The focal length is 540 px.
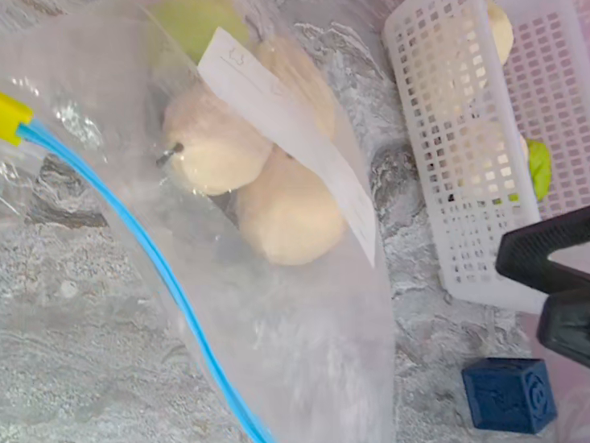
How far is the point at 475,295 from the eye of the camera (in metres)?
0.585

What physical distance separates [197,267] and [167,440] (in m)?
0.108

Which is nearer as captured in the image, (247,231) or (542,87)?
(247,231)

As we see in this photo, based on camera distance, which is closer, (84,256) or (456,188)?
(84,256)

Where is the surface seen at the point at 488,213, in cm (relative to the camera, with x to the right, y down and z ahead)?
(15.9, -0.7, 55.9)

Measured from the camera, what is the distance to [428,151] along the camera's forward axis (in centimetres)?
59.7

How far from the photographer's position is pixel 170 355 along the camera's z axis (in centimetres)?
34.6

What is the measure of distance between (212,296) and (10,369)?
15.3cm

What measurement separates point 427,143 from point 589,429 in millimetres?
408

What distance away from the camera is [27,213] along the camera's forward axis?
28.4cm

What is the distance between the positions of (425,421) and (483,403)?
0.275 ft

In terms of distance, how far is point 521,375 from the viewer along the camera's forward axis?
1.909 ft

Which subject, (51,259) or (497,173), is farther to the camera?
(497,173)

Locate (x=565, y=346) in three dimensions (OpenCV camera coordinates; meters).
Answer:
(0.073, 0.034, 0.189)

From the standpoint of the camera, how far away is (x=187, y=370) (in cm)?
35.4

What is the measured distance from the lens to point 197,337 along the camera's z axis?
362 millimetres

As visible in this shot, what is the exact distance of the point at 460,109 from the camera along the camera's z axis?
1.849 feet
